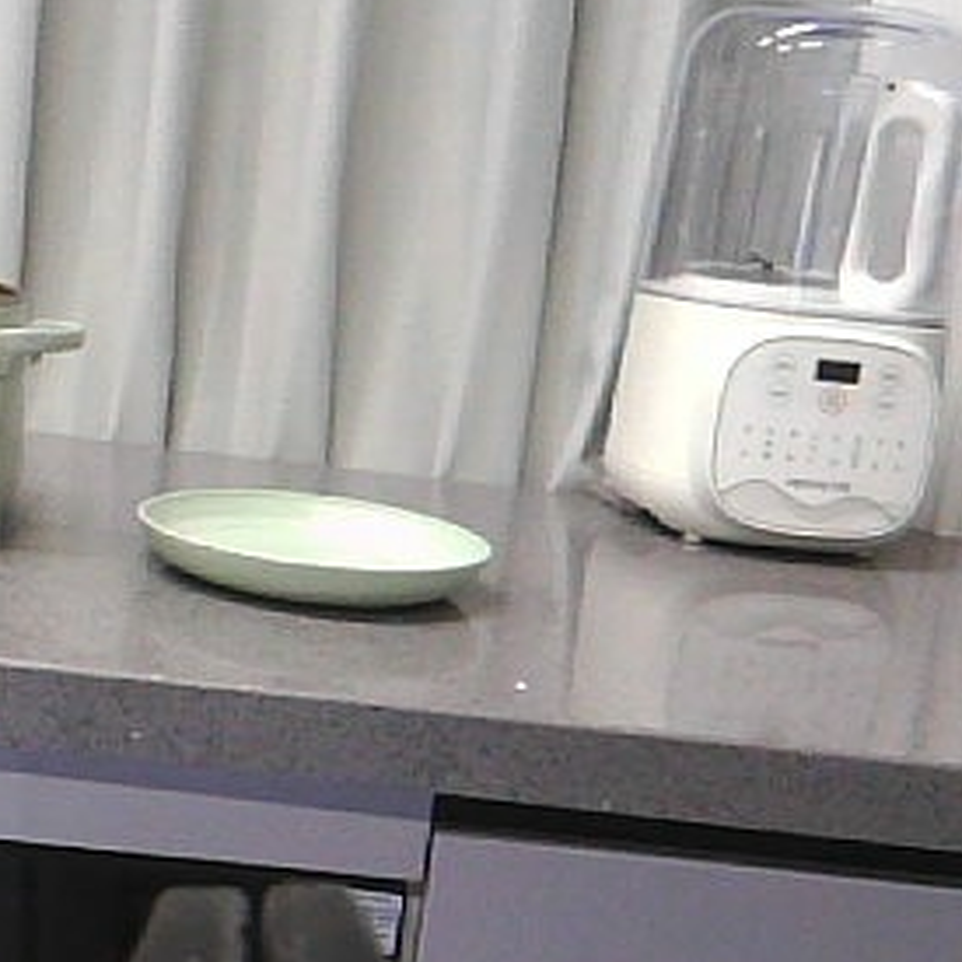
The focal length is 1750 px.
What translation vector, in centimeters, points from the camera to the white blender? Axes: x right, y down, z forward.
(34.3, -16.5, 114.5)
